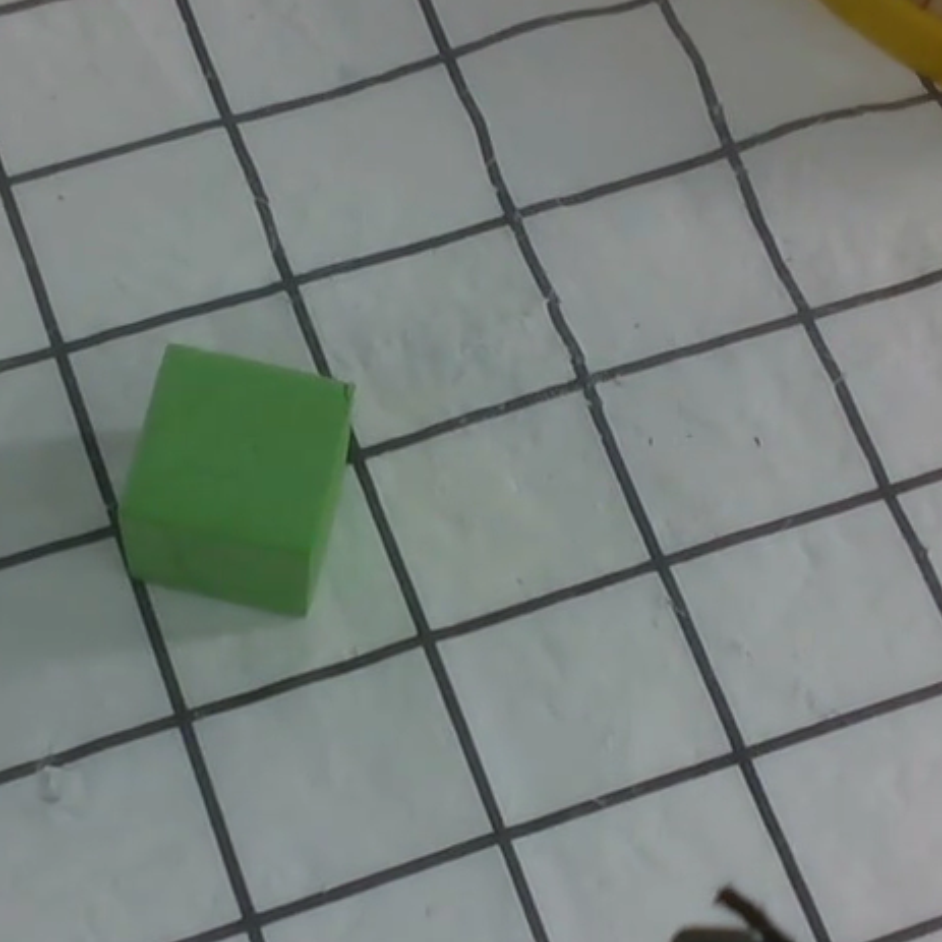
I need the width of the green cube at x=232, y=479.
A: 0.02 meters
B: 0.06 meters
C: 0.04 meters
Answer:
C: 0.04 meters
